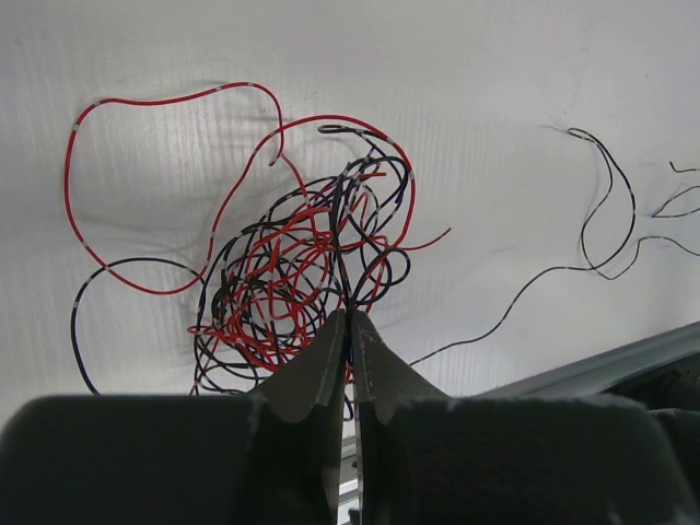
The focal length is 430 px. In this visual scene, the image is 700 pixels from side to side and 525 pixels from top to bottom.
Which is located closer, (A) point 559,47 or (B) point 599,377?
(A) point 559,47

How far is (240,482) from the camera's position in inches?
1.09

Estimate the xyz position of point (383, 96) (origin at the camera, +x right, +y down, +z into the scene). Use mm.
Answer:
(23, -98, 238)

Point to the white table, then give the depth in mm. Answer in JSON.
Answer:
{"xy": [492, 88], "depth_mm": 269}

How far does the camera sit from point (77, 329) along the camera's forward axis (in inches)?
8.17

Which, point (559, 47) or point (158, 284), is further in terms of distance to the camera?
point (559, 47)

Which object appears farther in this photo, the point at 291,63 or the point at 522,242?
the point at 522,242

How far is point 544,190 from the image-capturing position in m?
0.32

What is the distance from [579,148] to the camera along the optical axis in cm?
32.2

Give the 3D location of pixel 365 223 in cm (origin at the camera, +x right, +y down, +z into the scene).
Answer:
(1.4, -2.9, 25.9)

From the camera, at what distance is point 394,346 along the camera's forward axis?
0.988 feet

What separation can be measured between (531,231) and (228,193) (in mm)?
233

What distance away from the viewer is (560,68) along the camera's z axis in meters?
0.29

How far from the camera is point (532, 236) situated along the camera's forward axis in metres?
0.33

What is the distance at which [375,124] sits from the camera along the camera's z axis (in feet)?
0.79

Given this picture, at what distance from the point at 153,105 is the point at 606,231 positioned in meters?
0.37

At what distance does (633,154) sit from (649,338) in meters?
0.24

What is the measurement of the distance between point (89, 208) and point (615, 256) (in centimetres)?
42.0
